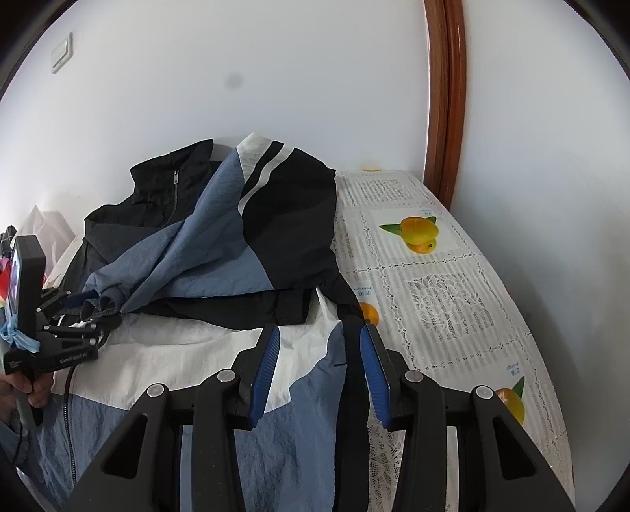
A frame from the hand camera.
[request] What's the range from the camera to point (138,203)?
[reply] 39.9 cm
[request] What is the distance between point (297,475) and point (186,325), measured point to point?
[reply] 18.2 cm
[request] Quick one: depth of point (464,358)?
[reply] 17.4 cm
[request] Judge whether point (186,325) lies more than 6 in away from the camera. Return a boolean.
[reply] true
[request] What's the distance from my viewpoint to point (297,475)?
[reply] 11.7 cm
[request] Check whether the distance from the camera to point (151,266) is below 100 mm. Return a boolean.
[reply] false
